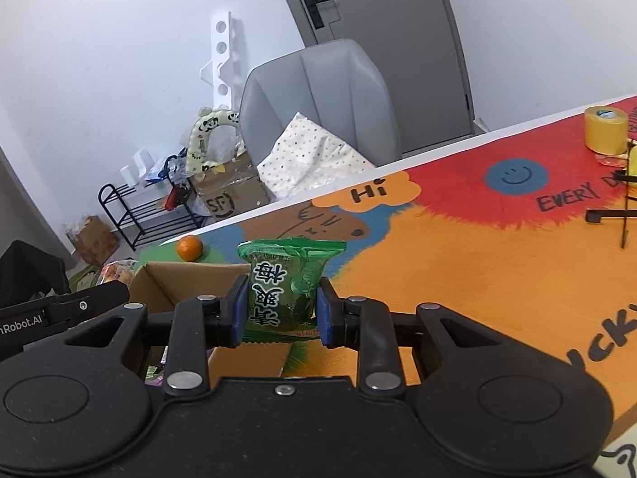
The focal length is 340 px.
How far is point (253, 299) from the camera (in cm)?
12.9
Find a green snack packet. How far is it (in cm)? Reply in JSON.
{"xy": [286, 268], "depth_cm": 13.3}
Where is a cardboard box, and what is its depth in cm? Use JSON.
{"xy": [160, 284], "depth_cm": 35.8}
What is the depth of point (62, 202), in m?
2.359
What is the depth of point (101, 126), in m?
2.019
